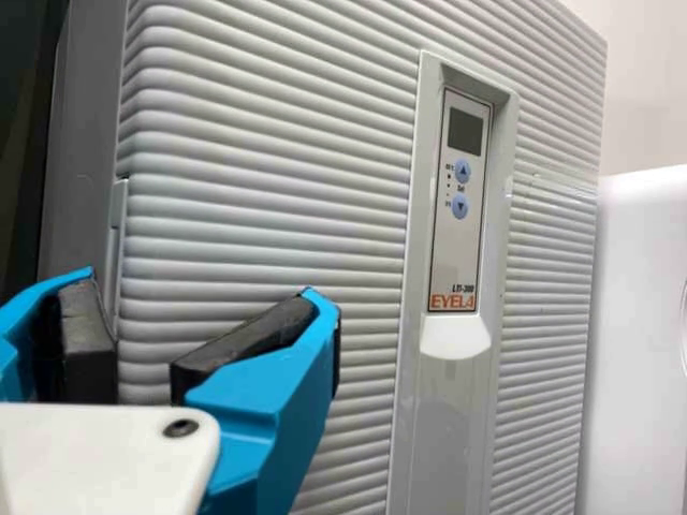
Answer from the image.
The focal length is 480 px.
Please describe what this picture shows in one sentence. The picture shows a blue gripper with black pads in front of a light grey, horizontally ridged EYELA appliance that has a control panel on its front.
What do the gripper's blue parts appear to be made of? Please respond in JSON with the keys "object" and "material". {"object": "blue gripper parts", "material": "plastic"}
Seen from the camera, which is farther off, the door at column 268, row 215 or the control panel at column 456, row 204? control panel
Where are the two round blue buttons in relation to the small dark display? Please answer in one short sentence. The two round blue buttons are below the small dark display.
How far is the surface at column 451, row 153 from me, looking through this camera? Give it in centimetres. A rough figure will do. Number only. 24
What's the z-distance of the surface at column 298, row 58 from the camera? Give it in centimetres. A rough figure will do. Number only. 18
